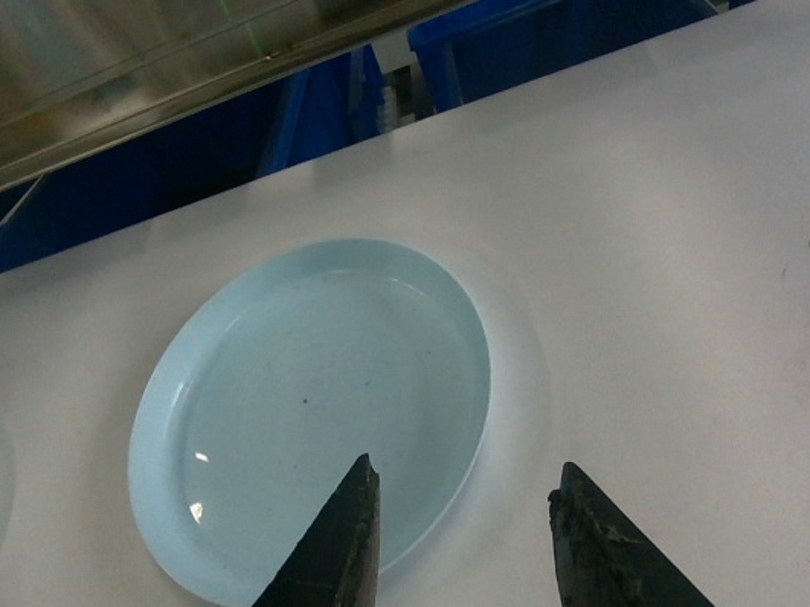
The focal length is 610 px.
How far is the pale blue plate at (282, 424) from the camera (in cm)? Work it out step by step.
True size: about 18.1 cm
Edges: (128, 470), (488, 365)
Size in pixels = sqrt((488 - 128)^2 + (470 - 365)^2) = 375 px
Depth = focal length * true size / size in pixels = 610 * 18.1 / 375 = 29.4 cm
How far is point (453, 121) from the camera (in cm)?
39.0
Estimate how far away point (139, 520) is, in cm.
27.8
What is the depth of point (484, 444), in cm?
26.1
